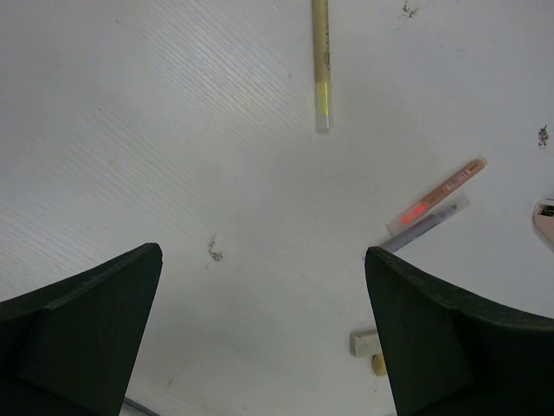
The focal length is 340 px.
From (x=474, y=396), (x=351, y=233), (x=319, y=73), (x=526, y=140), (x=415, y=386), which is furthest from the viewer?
(x=526, y=140)

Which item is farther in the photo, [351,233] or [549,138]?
[549,138]

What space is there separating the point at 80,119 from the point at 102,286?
7.54 inches

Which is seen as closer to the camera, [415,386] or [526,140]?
[415,386]

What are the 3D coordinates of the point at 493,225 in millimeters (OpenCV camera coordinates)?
(229, 13, 348)

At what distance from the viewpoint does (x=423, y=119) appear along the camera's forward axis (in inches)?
12.33

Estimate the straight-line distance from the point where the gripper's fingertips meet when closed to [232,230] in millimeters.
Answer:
134

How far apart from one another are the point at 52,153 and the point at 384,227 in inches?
10.99

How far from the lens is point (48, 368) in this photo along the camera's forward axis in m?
0.076

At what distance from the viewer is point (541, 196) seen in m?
0.360

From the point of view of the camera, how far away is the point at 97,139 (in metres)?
0.247

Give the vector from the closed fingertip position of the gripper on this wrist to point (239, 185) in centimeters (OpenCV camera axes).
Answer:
(-2.2, -3.9, 12.8)

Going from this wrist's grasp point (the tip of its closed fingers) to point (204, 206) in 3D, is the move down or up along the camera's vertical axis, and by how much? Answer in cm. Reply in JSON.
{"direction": "up", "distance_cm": 2.2}

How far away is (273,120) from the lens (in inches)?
10.96

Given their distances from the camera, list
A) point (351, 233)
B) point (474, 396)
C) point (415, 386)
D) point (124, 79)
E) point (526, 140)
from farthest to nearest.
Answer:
point (526, 140) > point (351, 233) > point (124, 79) > point (415, 386) > point (474, 396)

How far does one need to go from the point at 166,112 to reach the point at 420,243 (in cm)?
25.8

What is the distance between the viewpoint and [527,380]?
5.7cm

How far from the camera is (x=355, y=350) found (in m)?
0.313

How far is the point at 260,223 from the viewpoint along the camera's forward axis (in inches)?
11.24

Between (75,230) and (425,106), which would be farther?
(425,106)

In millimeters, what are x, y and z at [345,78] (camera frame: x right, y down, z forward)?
(62, -116, 290)

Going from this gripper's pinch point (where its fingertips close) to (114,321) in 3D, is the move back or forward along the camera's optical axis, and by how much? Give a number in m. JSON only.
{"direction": "back", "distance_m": 0.042}

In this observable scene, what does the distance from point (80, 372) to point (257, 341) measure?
0.223 meters

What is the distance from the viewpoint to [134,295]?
0.122m

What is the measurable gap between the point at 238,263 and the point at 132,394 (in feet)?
0.451

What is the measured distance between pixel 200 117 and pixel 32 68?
0.118m

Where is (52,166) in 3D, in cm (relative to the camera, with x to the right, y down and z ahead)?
(-16.0, -3.4, 24.2)
